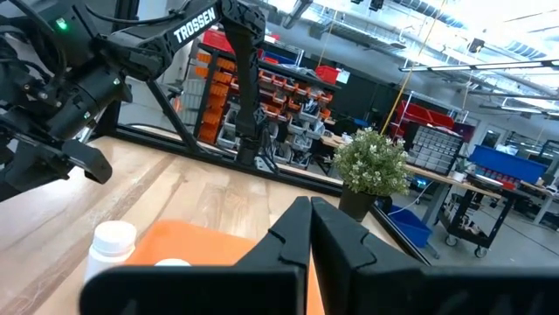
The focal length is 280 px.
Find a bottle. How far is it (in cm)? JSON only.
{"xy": [111, 249], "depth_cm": 25.9}
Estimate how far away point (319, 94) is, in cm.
235.3
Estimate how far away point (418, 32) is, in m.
4.57
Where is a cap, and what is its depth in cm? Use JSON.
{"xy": [115, 232], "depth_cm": 27.1}
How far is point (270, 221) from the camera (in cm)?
54.7
